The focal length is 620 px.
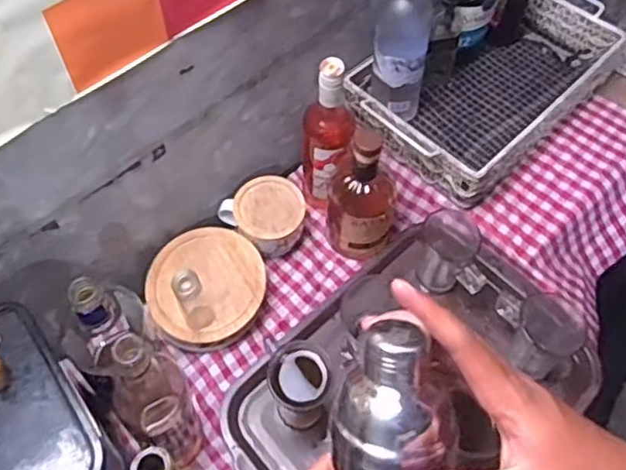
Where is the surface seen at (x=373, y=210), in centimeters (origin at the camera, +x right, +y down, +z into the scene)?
(7.7, -3.8, 81.1)

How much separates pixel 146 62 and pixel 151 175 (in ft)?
0.575

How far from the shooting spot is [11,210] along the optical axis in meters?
0.614

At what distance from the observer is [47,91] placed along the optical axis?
1.785ft

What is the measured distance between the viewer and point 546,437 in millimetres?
360

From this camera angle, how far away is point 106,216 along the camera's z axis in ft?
2.416

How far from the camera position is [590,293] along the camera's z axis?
2.968 ft

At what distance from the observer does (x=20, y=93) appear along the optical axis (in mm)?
524

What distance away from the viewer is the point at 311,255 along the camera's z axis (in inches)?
35.72

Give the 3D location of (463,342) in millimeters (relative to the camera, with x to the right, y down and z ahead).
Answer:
(81, 54, 360)

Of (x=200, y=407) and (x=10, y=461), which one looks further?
(x=200, y=407)

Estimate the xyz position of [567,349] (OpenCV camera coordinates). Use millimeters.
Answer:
(318, 133, 836)

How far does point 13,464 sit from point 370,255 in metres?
0.511

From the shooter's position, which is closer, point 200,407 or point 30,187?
point 30,187

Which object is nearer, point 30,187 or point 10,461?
point 10,461

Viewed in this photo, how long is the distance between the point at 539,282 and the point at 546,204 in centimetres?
11.3

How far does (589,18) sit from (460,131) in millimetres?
301

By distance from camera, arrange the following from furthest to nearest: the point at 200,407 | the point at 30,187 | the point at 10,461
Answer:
the point at 200,407 > the point at 30,187 > the point at 10,461

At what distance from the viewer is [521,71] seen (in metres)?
1.026

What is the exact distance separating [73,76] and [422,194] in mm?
536

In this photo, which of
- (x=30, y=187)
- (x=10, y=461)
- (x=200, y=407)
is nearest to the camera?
(x=10, y=461)

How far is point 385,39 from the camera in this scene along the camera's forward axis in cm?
82.3

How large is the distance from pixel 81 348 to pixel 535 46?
85.5 centimetres
